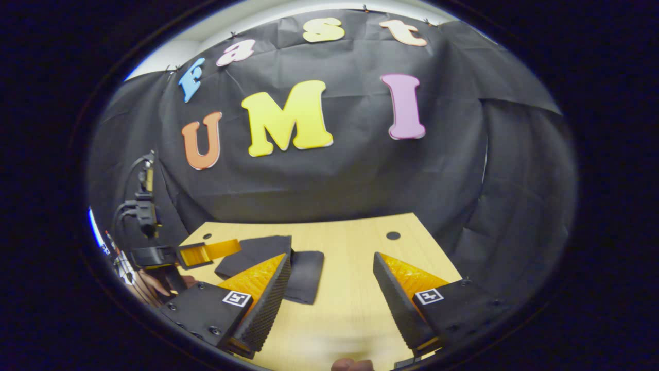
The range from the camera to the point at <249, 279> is 91 mm.
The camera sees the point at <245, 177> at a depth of 650 mm.
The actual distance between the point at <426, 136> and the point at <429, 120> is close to 85 mm.
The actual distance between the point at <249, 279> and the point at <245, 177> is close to 655 mm.
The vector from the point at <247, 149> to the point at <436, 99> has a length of 865 mm.
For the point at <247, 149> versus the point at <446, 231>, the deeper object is the point at <446, 231>.
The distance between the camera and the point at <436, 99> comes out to 507 mm.
